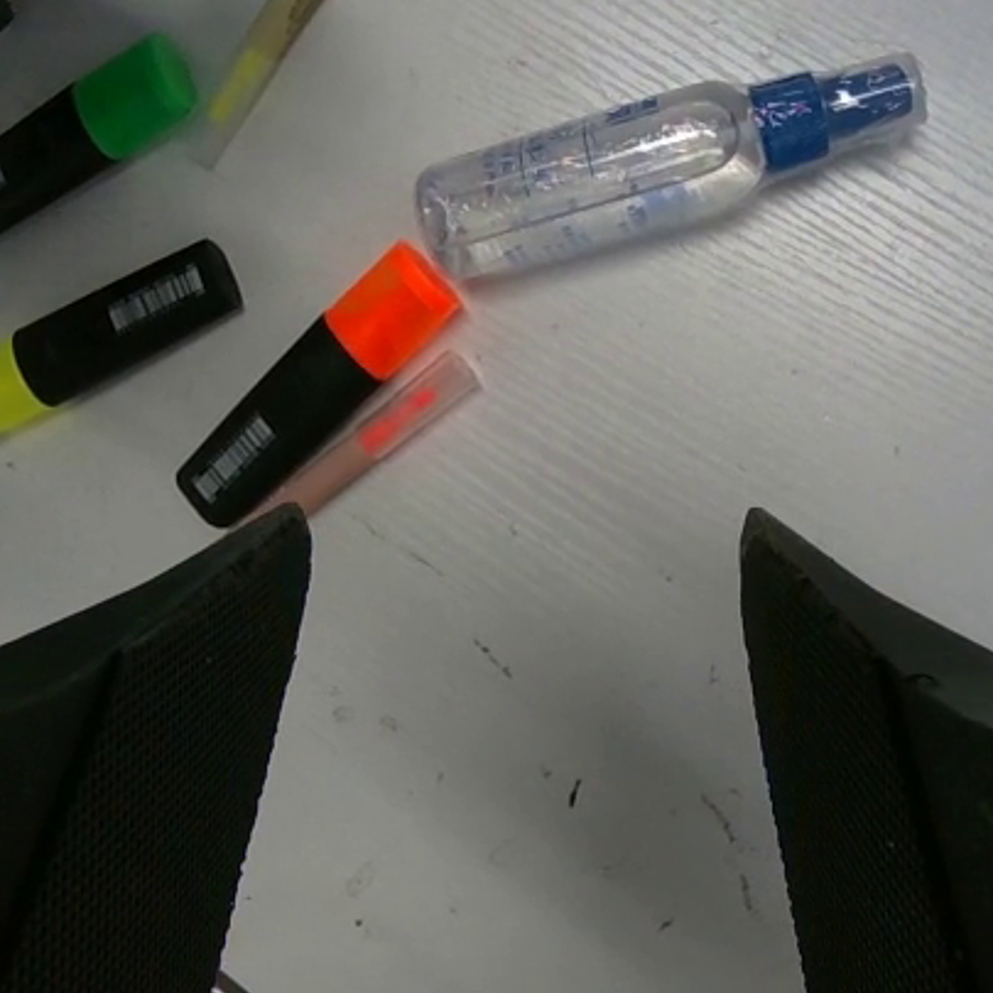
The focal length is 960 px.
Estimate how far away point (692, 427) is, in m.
0.271
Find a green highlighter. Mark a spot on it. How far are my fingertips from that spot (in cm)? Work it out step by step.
Where the fingertips would meet: pixel (521, 528), depth ≈ 14.9 cm
Green highlighter: pixel (133, 99), depth ≈ 29.0 cm
Forward = object depth − fingertip depth = 29.0 − 14.9 = 14.1 cm
Right of the fingertips ≈ -12.4 cm
Down from the fingertips ≈ -11.5 cm
Straight-line distance = √(forward² + right² + down²) = √(14.1² + (-12.4)² + (-11.5)²) = 22.0 cm
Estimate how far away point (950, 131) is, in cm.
25.3
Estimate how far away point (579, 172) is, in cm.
24.4
